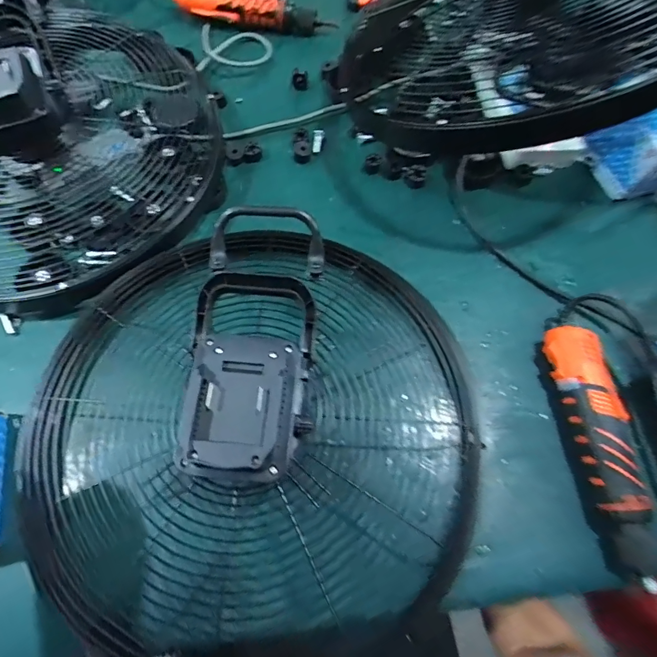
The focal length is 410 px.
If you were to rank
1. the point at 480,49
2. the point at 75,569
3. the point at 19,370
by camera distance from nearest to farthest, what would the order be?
the point at 75,569 < the point at 19,370 < the point at 480,49

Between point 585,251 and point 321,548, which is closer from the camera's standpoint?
point 321,548

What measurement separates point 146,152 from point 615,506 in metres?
0.66

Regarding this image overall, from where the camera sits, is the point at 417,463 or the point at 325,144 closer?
the point at 417,463

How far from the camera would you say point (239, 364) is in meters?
0.34

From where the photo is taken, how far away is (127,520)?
372mm

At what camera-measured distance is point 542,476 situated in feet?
1.30

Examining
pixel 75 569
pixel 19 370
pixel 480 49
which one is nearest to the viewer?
pixel 75 569

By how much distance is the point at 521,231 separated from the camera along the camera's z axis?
1.664 ft

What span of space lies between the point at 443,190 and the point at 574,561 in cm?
43.2

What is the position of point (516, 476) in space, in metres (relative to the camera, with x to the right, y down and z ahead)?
(0.182, 0.144, 0.399)

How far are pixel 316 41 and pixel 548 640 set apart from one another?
0.85m

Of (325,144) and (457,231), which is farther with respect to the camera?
(325,144)

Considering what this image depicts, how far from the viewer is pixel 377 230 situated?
1.683ft

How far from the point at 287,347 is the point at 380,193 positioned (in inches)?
11.78

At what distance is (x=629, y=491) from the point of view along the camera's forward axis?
36.2 cm

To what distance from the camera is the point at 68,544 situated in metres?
0.35

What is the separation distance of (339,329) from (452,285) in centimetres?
14.5

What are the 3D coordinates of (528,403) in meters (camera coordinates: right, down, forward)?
(0.210, 0.079, 0.432)

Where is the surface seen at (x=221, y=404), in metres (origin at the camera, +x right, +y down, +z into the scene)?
(-0.085, 0.060, 0.320)

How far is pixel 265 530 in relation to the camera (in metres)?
0.38

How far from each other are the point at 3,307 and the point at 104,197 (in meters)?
0.18

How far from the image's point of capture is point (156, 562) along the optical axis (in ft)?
1.21
